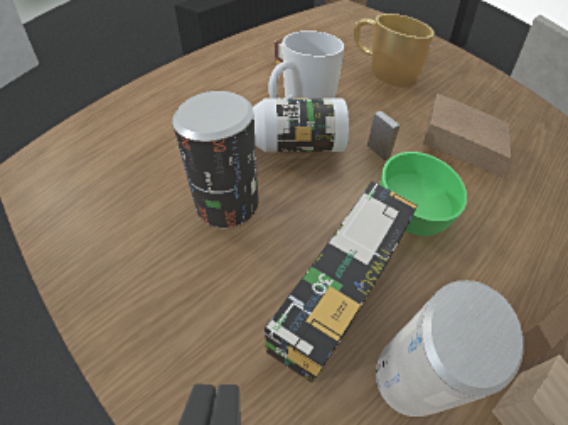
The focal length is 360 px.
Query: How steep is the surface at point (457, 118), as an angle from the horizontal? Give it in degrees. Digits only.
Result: 0
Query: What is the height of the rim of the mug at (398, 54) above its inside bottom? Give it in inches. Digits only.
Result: 4
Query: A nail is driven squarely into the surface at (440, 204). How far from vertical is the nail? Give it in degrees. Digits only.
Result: 2
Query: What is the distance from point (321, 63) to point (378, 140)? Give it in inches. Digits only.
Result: 4
